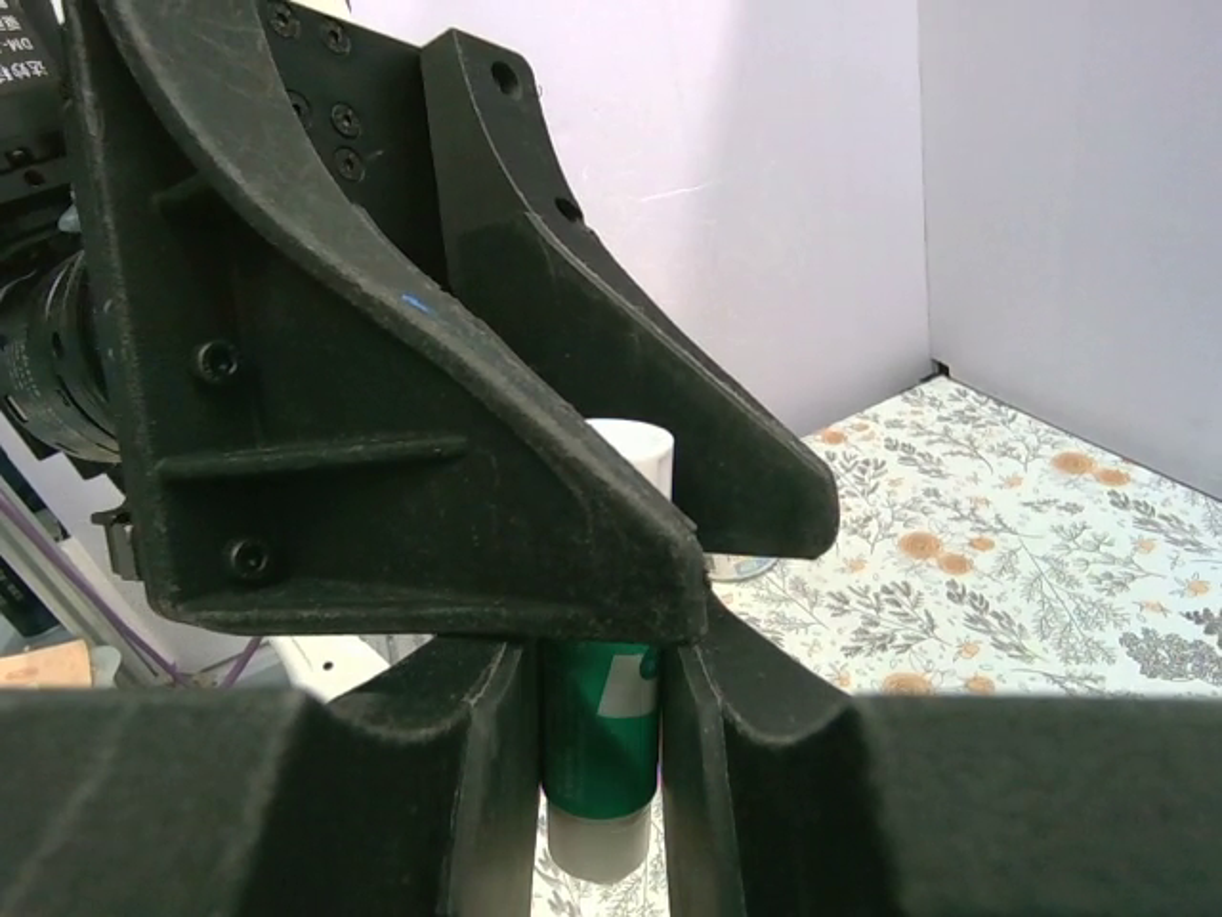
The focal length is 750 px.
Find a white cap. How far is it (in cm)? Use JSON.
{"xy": [600, 851], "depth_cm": 11.4}
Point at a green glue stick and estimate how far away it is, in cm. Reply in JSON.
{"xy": [600, 686], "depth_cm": 10.5}
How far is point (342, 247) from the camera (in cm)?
9.7
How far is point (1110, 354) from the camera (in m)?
0.764
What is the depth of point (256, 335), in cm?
11.4
